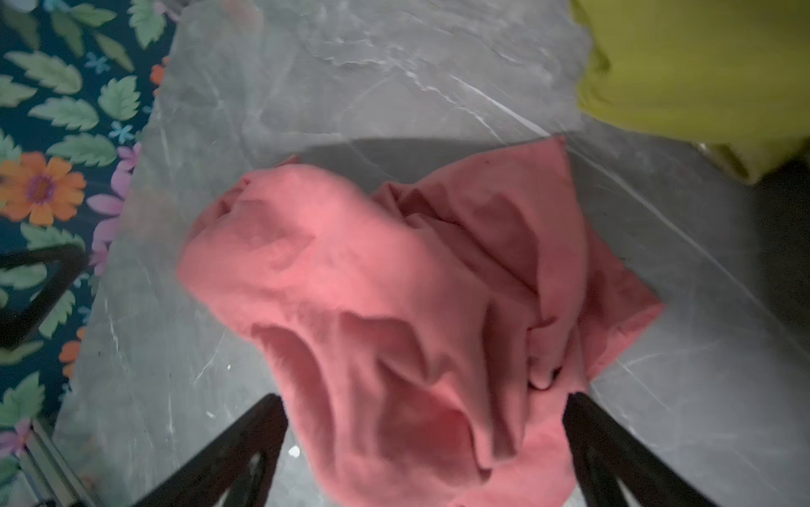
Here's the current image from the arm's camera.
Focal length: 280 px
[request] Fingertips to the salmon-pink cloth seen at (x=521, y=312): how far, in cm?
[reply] Distance is 7.1 cm.
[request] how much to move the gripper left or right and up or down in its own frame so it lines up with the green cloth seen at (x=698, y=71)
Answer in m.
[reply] Move 0.120 m to the right and 0.096 m up.
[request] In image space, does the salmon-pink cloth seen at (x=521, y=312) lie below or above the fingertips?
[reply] In the picture, the salmon-pink cloth seen at (x=521, y=312) is above the fingertips.
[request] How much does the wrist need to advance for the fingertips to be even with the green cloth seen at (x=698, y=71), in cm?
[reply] That'd be 7.7 cm.
